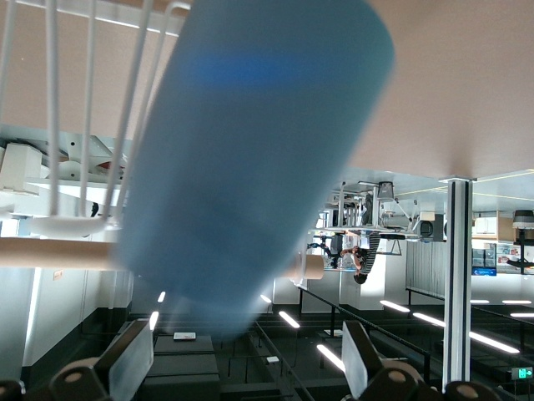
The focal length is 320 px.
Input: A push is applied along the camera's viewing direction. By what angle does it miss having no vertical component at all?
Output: 6°
